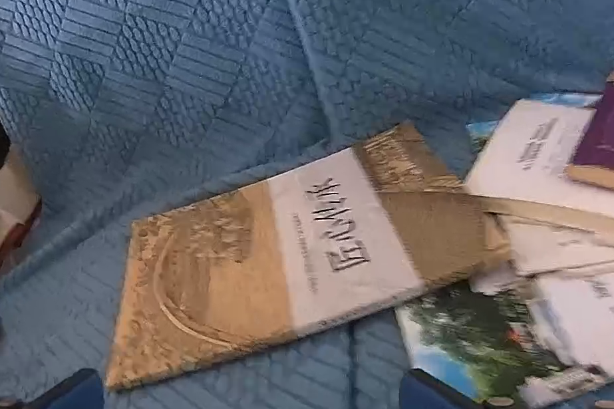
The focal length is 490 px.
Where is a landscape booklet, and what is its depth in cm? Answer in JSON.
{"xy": [374, 225], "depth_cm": 33.8}
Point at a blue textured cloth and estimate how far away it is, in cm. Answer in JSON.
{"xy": [182, 23], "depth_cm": 42.7}
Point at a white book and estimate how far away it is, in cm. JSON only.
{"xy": [518, 173], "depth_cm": 31.7}
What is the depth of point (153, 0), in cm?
41.6
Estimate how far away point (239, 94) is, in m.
0.464
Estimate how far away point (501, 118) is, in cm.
38.8
